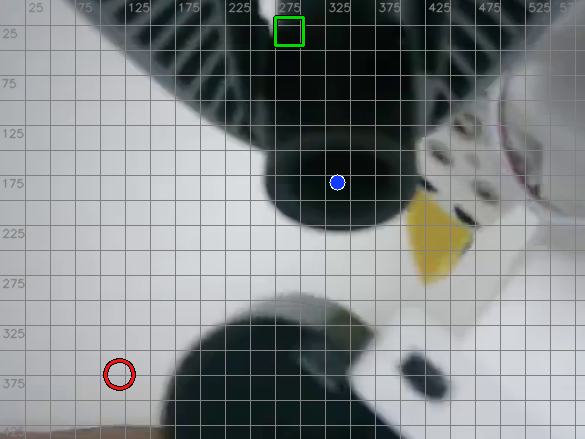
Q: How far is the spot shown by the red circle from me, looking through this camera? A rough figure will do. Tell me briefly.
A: Somewhere near 31 centimetres.
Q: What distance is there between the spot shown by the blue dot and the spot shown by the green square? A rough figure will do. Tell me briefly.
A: Around 3 centimetres, point to point.
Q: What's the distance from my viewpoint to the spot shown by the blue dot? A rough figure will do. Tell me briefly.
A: I'd estimate 9 centimetres.
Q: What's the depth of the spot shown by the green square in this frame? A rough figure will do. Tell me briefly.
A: I'd estimate 8 centimetres.
